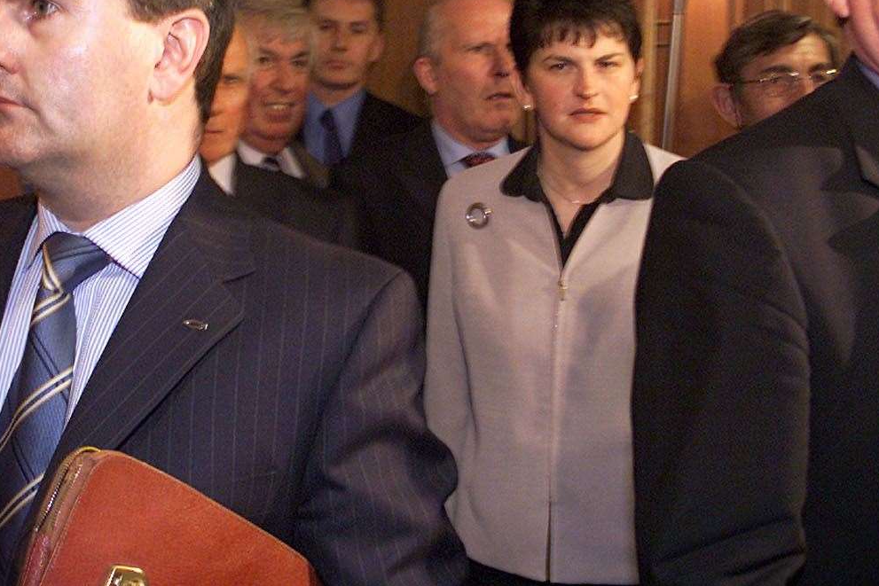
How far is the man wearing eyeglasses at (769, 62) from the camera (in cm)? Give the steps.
Edge pixels: (716, 106), (833, 36)
Real span ≈ 33.1 cm
Span in pixels = sqrt((833 - 716)^2 + (106 - 36)^2) = 136 px
Focal length ≈ 1290 px
Depth = focal length * real span / span in pixels = 1290 * 33.1 / 136 = 314.0 cm
